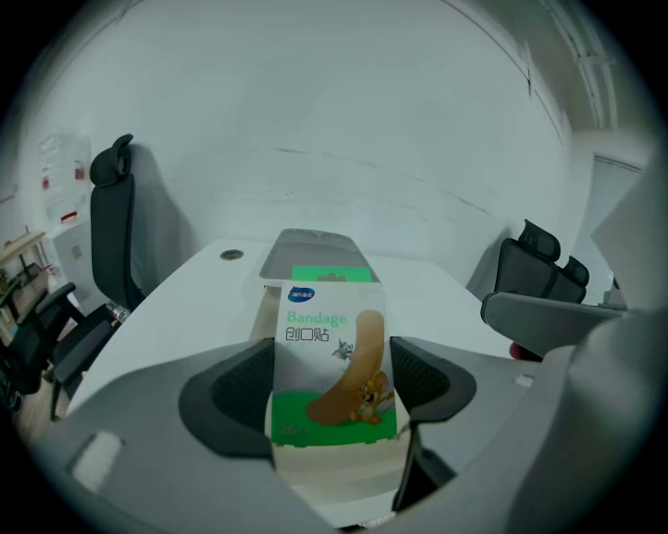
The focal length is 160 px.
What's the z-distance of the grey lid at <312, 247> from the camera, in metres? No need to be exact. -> Around 0.34 m.
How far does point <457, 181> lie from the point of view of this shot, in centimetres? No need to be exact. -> It's roughly 51 cm from the lens.
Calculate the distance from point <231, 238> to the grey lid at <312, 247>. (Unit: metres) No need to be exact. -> It comes to 0.37 m.
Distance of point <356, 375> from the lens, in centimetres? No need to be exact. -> It's roughly 7 cm from the lens.
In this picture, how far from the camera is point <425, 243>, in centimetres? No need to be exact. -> The depth is 63 cm.
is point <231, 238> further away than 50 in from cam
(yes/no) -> no
